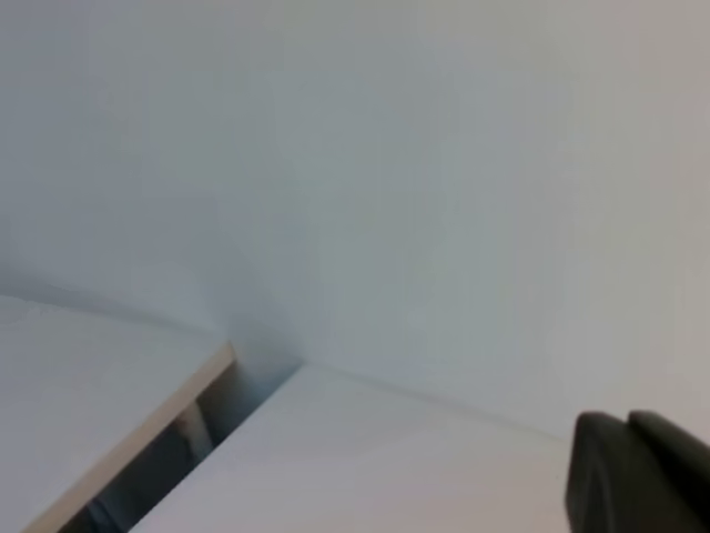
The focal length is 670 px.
Estimate how far from the lens the spot at pixel [39, 159] is. In mm, please. Reply in plain English.

The distance from the camera to the spot at pixel [39, 159] is 712 millimeters.

From this vantage point, how far off is the spot at pixel [399, 146] (mm)? Reply in plain English.

In camera coordinates, the spot at pixel [399, 146] has a depth of 483 millimeters.

How distant is the spot at pixel [492, 426] from the spot at pixel [39, 159] (mm)? Reply in plain English.

A string stretched from the spot at pixel [39, 159] to the spot at pixel [492, 426] would measure 529 millimeters.

Compare the depth of the spot at pixel [680, 314] and the spot at pixel [281, 167]. Which is farther? Reply in plain English.

Between the spot at pixel [680, 314] and the spot at pixel [281, 167], the one lying at greater depth is the spot at pixel [281, 167].

How far is it from the spot at pixel [680, 314] over to the spot at pixel [304, 489] (mm)? Reply in plain English.

The spot at pixel [680, 314] and the spot at pixel [304, 489] sit about 312 millimeters from each other.

Calculate the distance from the spot at pixel [399, 146] to the spot at pixel [281, 167]. In mm, please. Reply in plain English.

The vector from the spot at pixel [399, 146] to the spot at pixel [281, 167] has a length of 113 millimeters.

Find which of the spot at pixel [678, 168] and the spot at pixel [492, 426] lies farther from the camera. Reply in plain English.

Between the spot at pixel [678, 168] and the spot at pixel [492, 426], the greater distance from the camera belongs to the spot at pixel [492, 426].

Estimate the distance between the camera and the spot at pixel [304, 489]. In mm, please. Reply in plain English.

In this image, the depth of the spot at pixel [304, 489] is roughly 554 millimeters.

